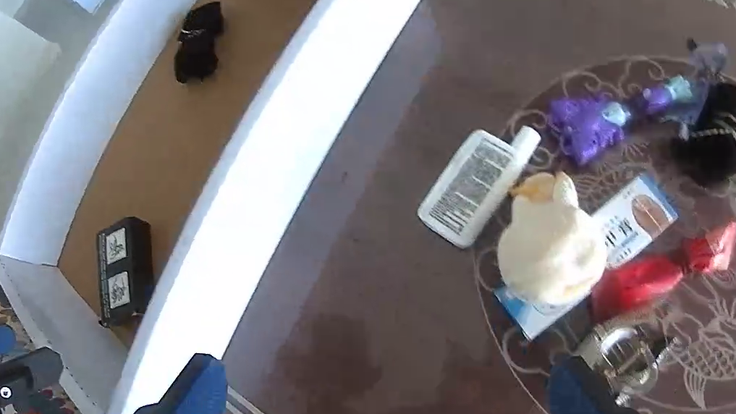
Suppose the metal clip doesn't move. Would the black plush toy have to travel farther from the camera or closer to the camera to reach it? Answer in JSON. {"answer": "closer"}
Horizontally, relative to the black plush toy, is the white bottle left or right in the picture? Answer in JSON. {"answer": "right"}
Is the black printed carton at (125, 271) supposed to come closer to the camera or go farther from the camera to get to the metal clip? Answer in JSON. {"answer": "closer"}
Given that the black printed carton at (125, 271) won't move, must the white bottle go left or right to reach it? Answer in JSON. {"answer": "left"}
